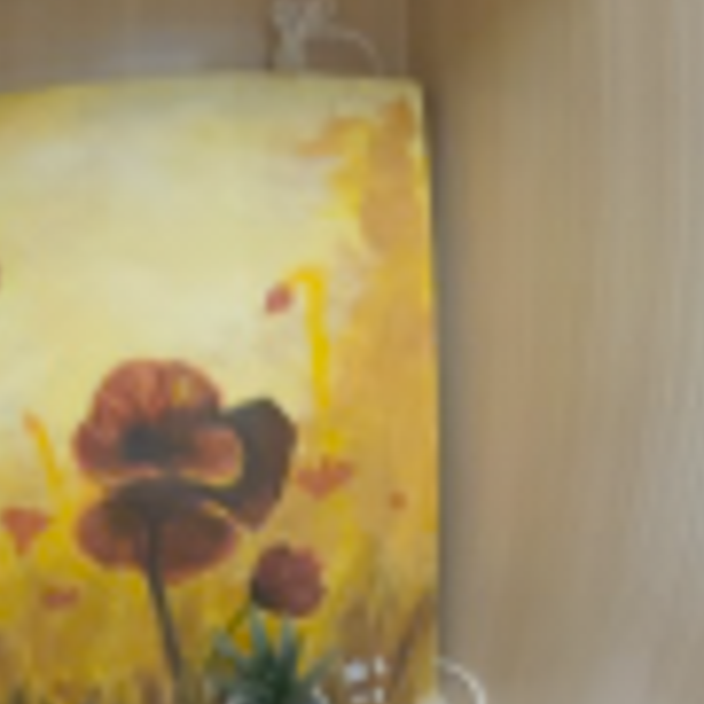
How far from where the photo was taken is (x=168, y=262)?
0.352 metres

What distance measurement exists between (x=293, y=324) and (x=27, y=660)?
0.248 meters

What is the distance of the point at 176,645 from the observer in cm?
36.3

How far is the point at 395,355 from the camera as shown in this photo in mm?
391

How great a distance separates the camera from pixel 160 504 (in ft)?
1.172

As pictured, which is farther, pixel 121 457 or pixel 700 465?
pixel 121 457

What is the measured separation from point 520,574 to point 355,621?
4.48 inches

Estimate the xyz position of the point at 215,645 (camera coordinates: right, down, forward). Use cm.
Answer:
(-8.0, 17.0, 37.0)

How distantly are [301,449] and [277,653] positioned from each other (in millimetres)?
114

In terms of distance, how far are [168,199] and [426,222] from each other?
143 millimetres

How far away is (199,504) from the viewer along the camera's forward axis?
1.193ft

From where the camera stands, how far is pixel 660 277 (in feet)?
0.787

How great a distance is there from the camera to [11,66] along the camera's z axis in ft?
1.153

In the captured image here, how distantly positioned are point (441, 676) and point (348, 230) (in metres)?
0.300

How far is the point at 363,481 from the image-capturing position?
39.1 centimetres

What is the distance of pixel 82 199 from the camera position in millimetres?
337

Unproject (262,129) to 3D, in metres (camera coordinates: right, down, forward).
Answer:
(-0.046, -0.125, 0.361)

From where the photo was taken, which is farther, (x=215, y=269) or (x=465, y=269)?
(x=465, y=269)

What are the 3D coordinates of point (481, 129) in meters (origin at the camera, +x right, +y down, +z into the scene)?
(0.070, -0.125, 0.356)

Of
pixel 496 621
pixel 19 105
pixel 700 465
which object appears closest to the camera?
pixel 700 465

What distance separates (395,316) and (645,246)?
169mm

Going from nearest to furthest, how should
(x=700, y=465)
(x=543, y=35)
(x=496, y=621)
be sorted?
(x=700, y=465) < (x=543, y=35) < (x=496, y=621)

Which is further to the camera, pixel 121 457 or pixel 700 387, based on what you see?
pixel 121 457
